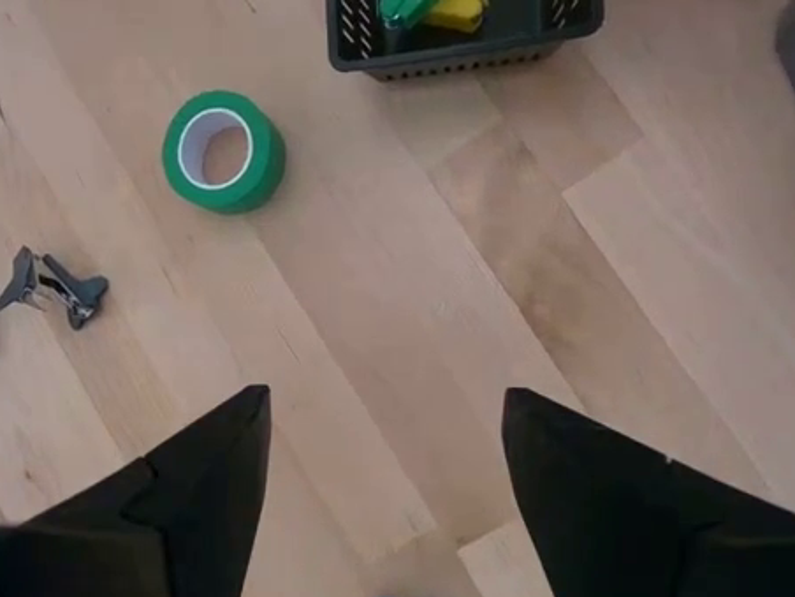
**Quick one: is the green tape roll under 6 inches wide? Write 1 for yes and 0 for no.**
1

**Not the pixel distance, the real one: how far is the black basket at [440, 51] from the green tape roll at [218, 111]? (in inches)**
4.6

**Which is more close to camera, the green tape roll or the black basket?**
black basket

